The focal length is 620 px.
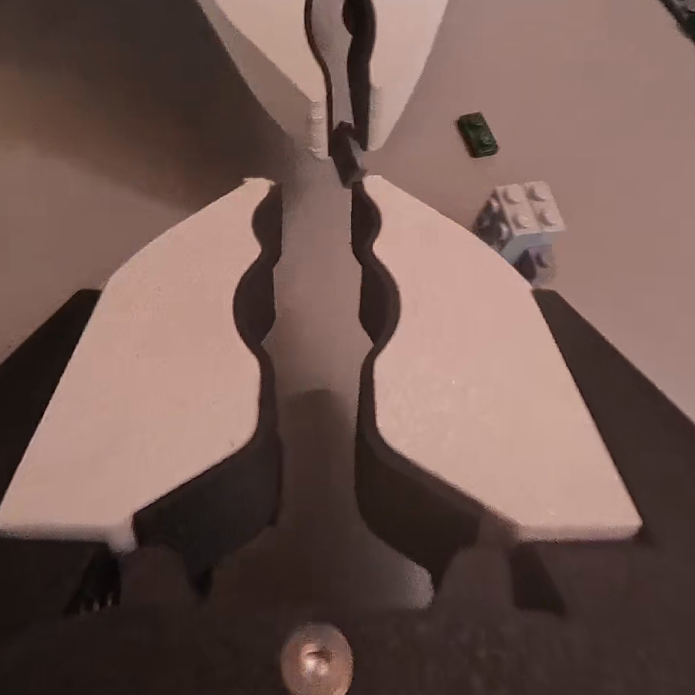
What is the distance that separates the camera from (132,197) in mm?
182

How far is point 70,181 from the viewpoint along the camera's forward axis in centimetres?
18.1

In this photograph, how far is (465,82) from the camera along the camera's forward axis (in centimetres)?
21.1

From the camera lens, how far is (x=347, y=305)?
7.10 inches

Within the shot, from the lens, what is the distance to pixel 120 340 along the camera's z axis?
0.086 m

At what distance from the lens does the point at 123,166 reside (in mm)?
184

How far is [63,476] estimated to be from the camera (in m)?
0.070

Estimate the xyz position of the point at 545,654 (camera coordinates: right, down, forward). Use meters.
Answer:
(0.015, 0.023, 0.057)

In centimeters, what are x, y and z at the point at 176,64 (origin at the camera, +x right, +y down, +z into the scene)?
(-6.0, -10.0, 19.9)

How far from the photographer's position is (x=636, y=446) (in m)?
0.077

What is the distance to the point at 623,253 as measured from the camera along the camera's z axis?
7.74 inches
